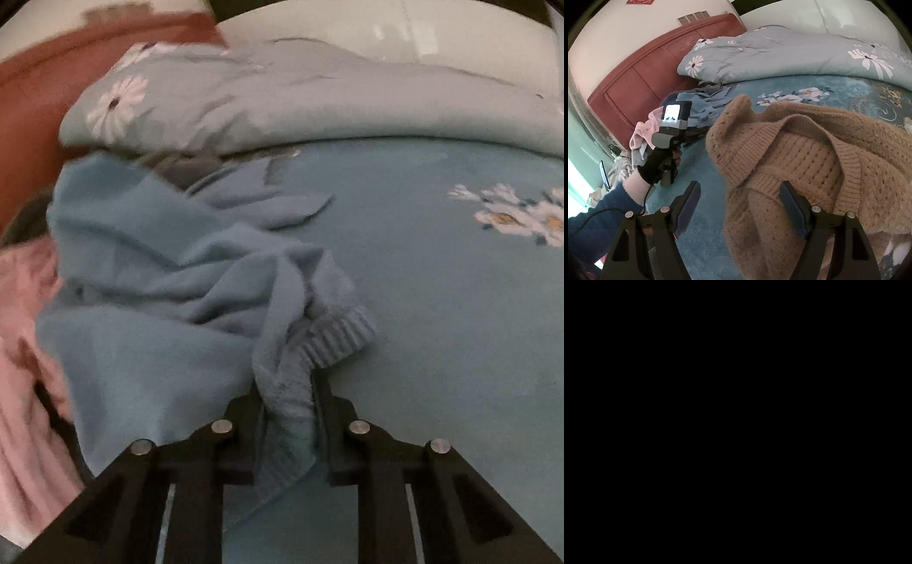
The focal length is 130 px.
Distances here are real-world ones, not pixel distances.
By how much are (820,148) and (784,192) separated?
6.8cm

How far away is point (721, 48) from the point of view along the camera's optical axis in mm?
673

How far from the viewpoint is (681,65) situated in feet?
2.307

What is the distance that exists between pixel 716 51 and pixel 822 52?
62.4 cm

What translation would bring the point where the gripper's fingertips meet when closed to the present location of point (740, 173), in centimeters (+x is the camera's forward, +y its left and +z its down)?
(0.7, -0.1, -0.7)

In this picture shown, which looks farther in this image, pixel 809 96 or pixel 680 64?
pixel 680 64

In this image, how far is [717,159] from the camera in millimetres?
141

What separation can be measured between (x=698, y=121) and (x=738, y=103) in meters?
0.306

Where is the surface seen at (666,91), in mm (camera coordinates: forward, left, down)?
(768, 510, -382)

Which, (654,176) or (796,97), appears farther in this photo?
(796,97)

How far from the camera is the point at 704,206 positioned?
22.6 cm

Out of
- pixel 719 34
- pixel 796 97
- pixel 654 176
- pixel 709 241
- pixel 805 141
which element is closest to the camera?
pixel 805 141

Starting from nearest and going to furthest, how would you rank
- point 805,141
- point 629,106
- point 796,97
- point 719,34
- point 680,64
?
point 805,141
point 796,97
point 629,106
point 680,64
point 719,34

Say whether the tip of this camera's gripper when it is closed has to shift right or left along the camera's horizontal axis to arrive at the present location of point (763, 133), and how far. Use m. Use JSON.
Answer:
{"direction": "right", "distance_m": 0.029}

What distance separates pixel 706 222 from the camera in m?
0.201

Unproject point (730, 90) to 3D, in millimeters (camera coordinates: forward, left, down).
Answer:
(562, 37, -253)

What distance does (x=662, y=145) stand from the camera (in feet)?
0.838

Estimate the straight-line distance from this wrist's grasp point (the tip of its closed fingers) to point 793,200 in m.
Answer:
0.062

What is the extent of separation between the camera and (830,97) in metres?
0.253

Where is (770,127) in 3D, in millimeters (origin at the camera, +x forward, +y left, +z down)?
(152, -38, -22)

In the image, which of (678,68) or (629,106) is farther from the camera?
(678,68)

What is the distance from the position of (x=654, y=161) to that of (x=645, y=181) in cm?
5.5

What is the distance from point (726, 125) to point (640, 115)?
0.849 metres

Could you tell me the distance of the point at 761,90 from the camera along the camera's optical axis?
436mm

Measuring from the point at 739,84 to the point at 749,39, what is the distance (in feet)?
1.790

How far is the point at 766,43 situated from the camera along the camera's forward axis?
69.8 centimetres

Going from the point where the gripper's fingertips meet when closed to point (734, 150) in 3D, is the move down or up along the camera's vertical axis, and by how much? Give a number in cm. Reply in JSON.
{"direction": "up", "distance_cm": 3.2}
